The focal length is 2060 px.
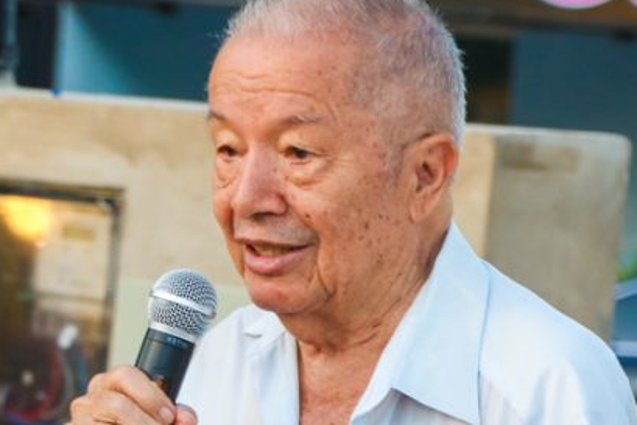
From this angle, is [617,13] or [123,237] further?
[617,13]

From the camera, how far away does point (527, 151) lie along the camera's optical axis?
3.76 m

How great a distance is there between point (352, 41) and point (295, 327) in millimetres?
338

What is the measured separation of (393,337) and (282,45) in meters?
0.36

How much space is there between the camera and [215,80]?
91.3 inches

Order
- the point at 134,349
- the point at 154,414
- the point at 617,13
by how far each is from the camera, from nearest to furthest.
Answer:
the point at 154,414, the point at 134,349, the point at 617,13

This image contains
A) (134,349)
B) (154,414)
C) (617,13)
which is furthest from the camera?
(617,13)

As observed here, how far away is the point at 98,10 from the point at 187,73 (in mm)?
749

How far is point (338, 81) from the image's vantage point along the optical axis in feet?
7.39

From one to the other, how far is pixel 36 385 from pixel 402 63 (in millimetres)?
1992

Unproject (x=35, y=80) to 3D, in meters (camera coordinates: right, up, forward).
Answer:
(-2.03, 0.95, 14.81)

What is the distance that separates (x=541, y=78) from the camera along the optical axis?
45.5 ft

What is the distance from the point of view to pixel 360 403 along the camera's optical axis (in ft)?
7.48

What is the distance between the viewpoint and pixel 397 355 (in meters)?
2.29

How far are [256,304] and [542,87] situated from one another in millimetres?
11713

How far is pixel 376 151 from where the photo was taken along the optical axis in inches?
89.2

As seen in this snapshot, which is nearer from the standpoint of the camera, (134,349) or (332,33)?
(332,33)

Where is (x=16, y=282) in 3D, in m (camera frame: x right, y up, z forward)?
(-0.60, -0.14, 4.10)

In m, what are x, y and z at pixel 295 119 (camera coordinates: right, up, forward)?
(-0.03, 0.10, 2.24)

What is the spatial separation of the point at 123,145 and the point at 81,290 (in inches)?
11.8

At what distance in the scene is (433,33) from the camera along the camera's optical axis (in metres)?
2.31

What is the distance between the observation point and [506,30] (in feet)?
43.2
